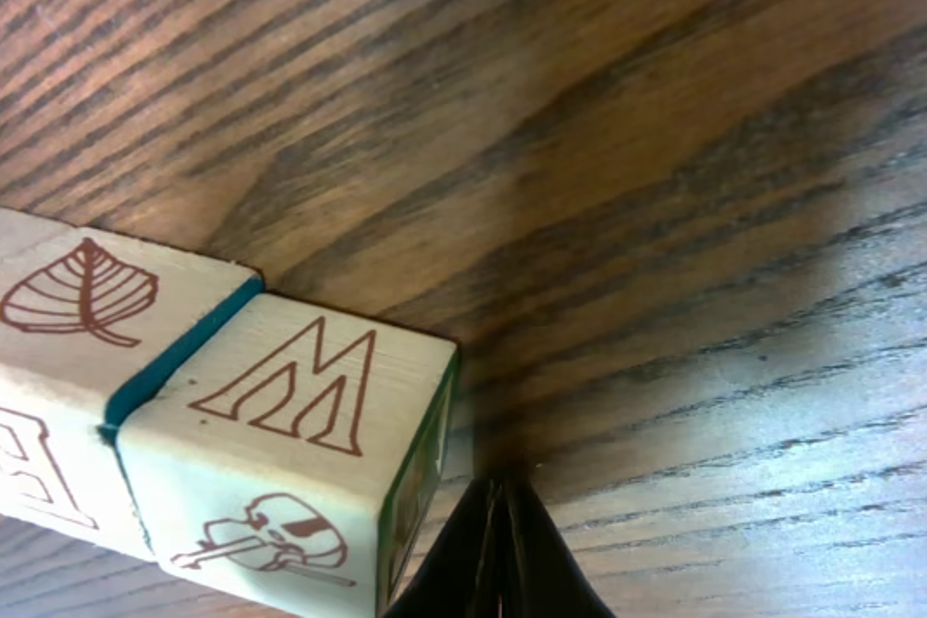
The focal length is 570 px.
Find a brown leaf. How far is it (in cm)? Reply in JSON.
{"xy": [89, 290], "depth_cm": 7.4}
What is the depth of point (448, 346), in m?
0.08
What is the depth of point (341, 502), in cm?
6.0
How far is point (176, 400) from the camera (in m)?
0.07
